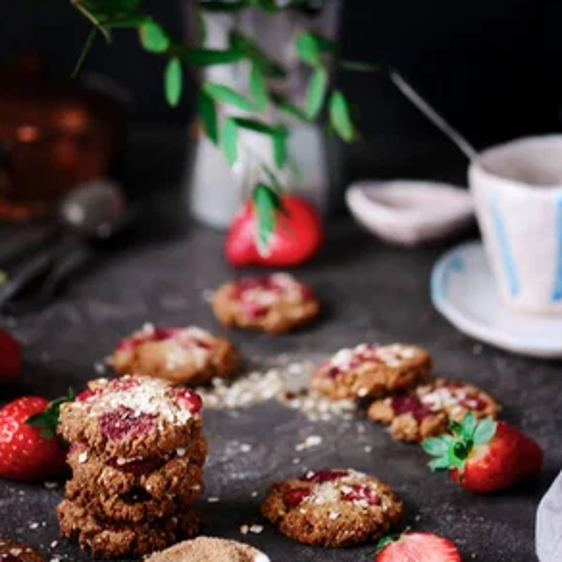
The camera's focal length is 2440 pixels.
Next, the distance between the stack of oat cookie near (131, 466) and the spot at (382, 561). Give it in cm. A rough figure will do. 12
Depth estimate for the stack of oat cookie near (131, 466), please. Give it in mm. 1065
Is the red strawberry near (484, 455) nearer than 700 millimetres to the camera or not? No.
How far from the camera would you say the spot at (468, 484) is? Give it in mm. 1136
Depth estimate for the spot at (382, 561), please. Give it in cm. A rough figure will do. 106
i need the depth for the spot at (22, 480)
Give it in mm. 1145
